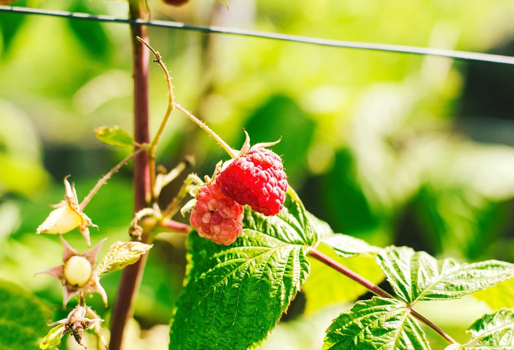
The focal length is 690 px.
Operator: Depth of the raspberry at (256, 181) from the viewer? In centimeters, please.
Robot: 19.5 centimeters.
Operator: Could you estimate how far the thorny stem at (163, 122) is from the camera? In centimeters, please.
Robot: 20.1 centimeters.
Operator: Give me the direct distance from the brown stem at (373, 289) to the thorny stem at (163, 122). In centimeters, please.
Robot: 8.1 centimeters.
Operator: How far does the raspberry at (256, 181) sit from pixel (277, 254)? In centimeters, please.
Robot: 3.2 centimeters.
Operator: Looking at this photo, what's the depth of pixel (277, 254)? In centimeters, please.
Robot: 21.6 centimeters.
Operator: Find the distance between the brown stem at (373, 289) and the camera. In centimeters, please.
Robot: 21.1 centimeters.
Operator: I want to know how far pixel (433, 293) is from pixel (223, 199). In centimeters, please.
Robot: 7.0 centimeters.
